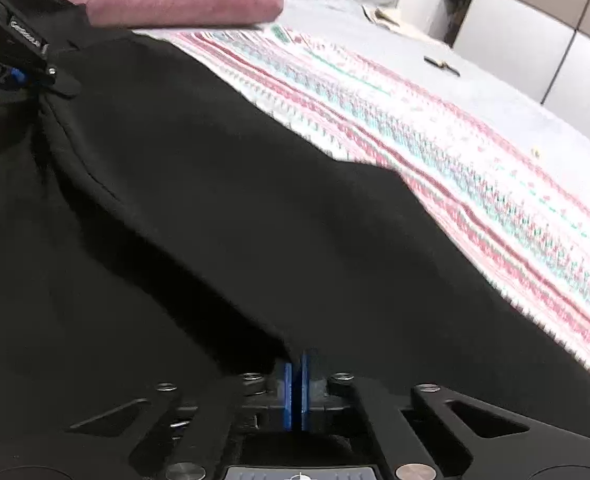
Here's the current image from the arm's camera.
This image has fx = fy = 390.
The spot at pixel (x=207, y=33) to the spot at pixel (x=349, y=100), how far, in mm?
Roughly 302 mm.
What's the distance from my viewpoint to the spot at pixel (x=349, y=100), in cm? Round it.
Roughly 47 cm.
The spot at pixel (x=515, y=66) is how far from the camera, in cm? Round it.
Roughly 182 cm.
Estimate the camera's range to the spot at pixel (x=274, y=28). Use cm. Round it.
Roughly 69 cm.
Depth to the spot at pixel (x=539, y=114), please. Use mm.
Roughly 990 mm.
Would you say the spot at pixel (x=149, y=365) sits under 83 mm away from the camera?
No.
